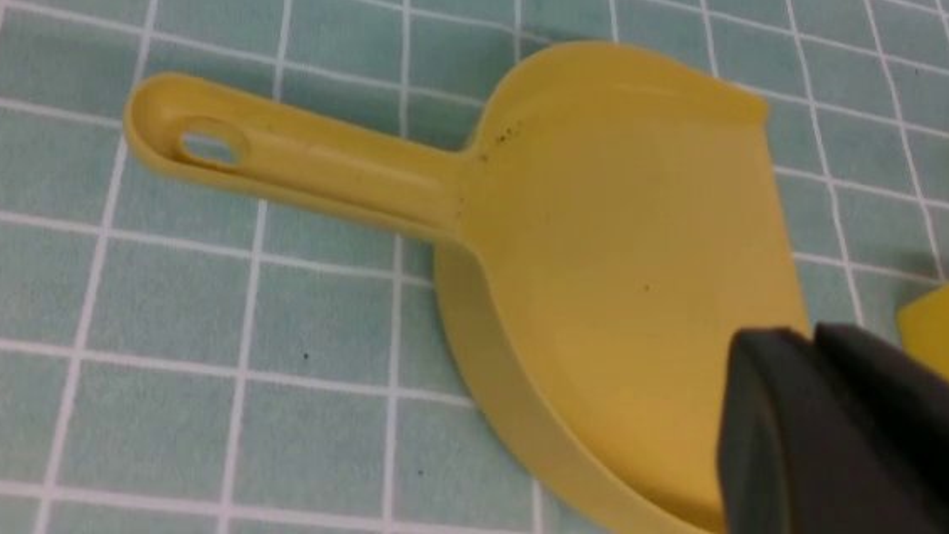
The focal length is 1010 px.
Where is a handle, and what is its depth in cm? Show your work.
Location: (296, 157)
Endpoints: (125, 112), (457, 196)
Size in pixels = sqrt((457 - 125)**2 + (196 - 112)**2) = 342 px
Physical size ~ 10.9 cm
Distance from the camera = focal length * physical size / size in pixels = 1010 * 10.9 / 342 = 32.2 cm
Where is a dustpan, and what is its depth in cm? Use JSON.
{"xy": [603, 222], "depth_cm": 41.1}
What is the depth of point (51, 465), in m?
0.303
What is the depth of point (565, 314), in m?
0.381
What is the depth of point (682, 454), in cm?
36.9
